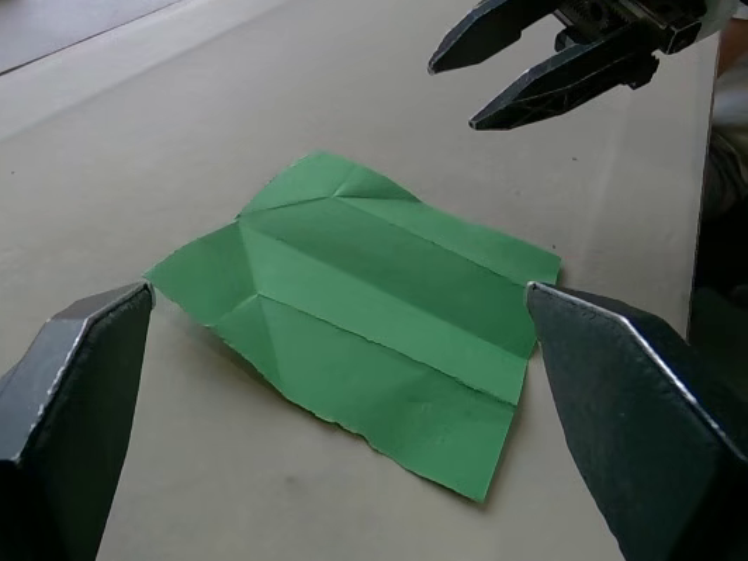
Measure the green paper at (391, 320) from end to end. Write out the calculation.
True size ≈ 14.2 cm
Endpoints: (207, 235), (522, 381)
Size in the image = √((522 - 207)² + (381 - 235)²) = 347 px
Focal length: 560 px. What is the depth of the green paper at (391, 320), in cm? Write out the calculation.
Depth = focal length × true size / size in the image = 560 × 14.2 / 347 = 22.9 cm
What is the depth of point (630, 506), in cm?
7.0
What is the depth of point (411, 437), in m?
0.191
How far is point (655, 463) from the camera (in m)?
0.066
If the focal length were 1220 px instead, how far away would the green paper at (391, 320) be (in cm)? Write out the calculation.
Depth = focal length × true size / size in the image = 1220 × 14.2 / 347 = 49.9 cm
